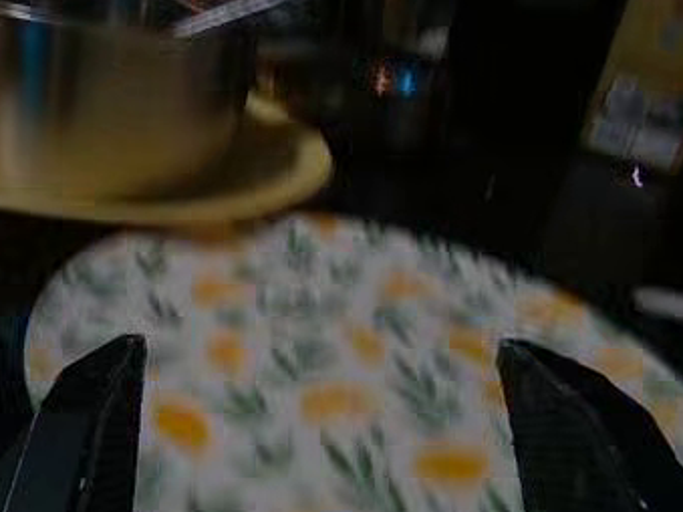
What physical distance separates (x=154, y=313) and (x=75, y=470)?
0.172 m

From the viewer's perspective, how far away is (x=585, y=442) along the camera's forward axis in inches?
3.52

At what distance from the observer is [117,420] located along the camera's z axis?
0.286ft

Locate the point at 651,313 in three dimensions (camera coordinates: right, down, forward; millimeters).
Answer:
(126, 23, 349)

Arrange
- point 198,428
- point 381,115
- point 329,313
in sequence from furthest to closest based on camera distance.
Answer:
point 381,115 > point 329,313 > point 198,428

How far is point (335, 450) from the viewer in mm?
208

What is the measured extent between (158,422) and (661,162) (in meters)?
0.434

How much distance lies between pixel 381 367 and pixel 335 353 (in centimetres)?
1.5

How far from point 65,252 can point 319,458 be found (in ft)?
0.420

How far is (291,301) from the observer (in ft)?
0.894

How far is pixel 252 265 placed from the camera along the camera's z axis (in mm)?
287

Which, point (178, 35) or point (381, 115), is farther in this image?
point (381, 115)

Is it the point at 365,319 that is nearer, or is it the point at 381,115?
the point at 365,319

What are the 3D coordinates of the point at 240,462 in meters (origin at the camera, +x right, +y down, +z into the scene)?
(-0.025, 0.050, 0.195)

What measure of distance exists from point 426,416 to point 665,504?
15.4 cm

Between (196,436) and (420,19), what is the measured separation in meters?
0.384

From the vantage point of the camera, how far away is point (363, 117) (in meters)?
0.430

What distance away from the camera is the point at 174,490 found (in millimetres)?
178

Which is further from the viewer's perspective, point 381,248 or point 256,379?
point 381,248

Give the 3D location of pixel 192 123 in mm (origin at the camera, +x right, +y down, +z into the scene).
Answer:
(-57, -50, 302)

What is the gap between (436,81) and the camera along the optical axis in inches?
17.48

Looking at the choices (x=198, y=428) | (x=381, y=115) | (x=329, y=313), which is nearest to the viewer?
(x=198, y=428)

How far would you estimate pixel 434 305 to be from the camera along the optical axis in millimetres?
293
